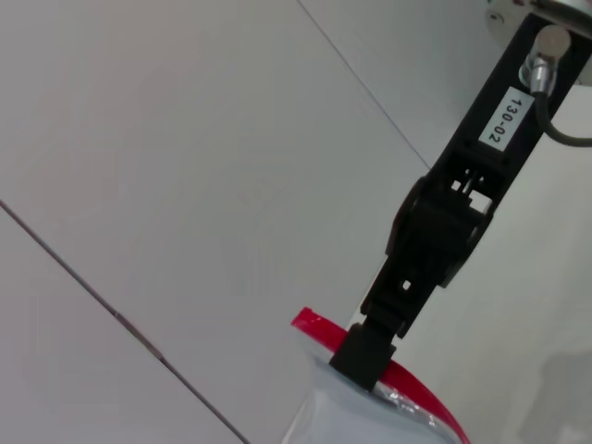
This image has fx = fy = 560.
The red zipper at (319, 326) is it farther from camera than point (474, 368)? Return a boolean. False
What is the distance between the camera and point (351, 177), in inches? No need to be exact. Just the number. 22
depth of point (348, 354)
Use inches. No need to be exact. Just the number. 8
Which of these two is further from the camera: point (30, 391), point (125, 49)? point (125, 49)
please estimate depth for point (76, 236)
Use inches. No need to be exact. Just the number. 15
What's the distance from my viewpoint to point (525, 254), in inches? No need to be exact. Just the number. 15
Tell me the distance between the red zipper at (319, 326) and point (30, 391). Use inches. No need to be exact. Just the number. 9
